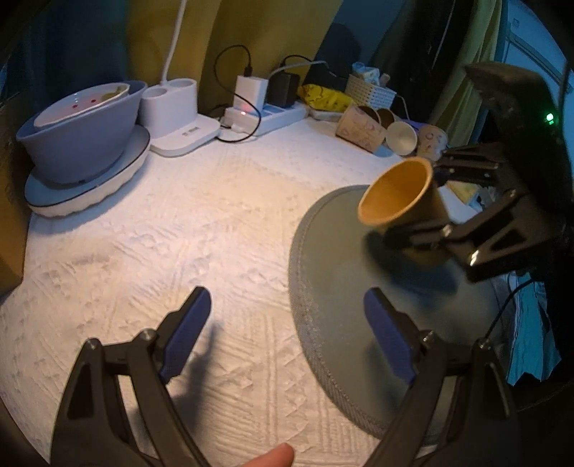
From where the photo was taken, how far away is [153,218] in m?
0.163

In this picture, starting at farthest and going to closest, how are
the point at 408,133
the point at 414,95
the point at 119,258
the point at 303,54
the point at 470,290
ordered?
the point at 414,95
the point at 408,133
the point at 303,54
the point at 470,290
the point at 119,258

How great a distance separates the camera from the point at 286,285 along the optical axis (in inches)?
6.14

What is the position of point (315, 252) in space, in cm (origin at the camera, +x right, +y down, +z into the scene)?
(2.5, 1.5, 18.1)

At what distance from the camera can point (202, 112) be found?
306 millimetres

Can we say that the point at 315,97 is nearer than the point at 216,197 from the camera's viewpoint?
No

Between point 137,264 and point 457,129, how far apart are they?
1.337 m

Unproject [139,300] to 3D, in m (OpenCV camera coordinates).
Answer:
(-0.096, 0.044, 0.117)

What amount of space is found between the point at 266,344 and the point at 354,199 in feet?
0.618

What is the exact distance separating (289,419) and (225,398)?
39mm

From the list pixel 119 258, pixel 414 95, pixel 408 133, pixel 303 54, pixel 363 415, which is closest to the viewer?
pixel 363 415

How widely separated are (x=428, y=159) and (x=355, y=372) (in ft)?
1.341

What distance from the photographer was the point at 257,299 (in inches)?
5.65

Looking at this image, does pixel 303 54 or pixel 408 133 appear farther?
pixel 408 133

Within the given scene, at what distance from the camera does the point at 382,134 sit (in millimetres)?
328

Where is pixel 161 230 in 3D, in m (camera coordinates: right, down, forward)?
(-0.101, -0.003, 0.158)

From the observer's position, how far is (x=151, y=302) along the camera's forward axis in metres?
0.120

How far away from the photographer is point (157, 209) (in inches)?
6.71

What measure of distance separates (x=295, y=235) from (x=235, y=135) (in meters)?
0.196

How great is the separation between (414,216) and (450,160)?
83 mm

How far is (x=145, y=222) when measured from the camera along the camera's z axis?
0.520ft

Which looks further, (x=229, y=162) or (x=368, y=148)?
(x=368, y=148)

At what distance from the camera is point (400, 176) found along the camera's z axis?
0.566 ft
